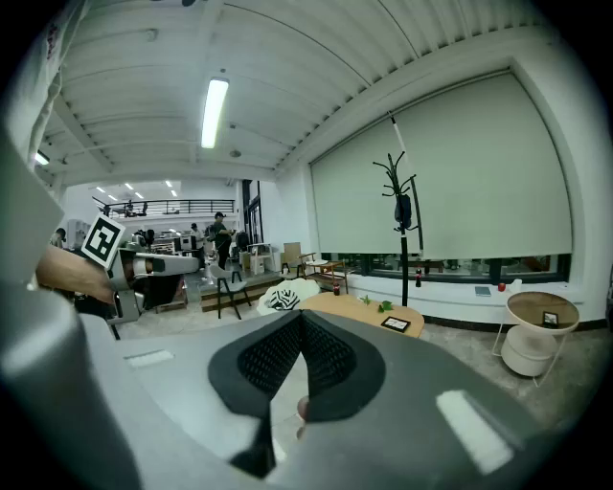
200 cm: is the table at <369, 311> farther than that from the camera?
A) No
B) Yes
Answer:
A) No
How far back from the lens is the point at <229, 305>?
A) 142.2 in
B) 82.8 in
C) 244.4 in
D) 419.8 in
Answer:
B) 82.8 in
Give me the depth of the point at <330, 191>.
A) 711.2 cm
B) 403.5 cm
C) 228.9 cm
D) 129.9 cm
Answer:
C) 228.9 cm
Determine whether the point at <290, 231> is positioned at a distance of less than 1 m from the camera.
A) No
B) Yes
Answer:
A) No
